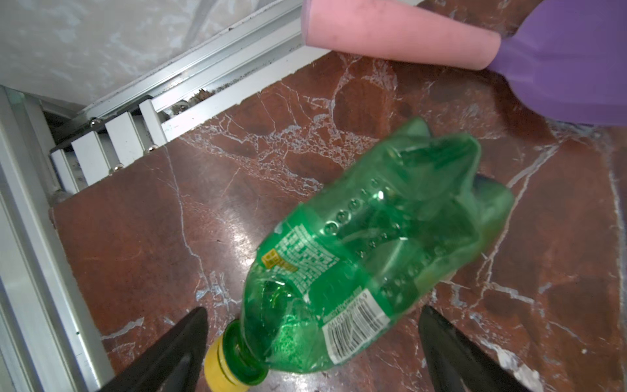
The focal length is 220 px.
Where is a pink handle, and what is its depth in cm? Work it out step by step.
Position in the image: (386, 29)
Edge pixels: (302, 16), (499, 45)
Size in the image = sqrt((499 - 302)^2 + (45 - 16)^2) = 199 px
Actual size: about 10.2 cm
Distance from the camera = focal length * actual size / size in the image = 220 * 10.2 / 199 = 11.3 cm
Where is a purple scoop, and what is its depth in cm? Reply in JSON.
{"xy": [562, 60], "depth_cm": 11.5}
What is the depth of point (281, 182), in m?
0.137
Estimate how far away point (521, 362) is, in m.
0.128
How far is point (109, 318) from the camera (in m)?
0.145
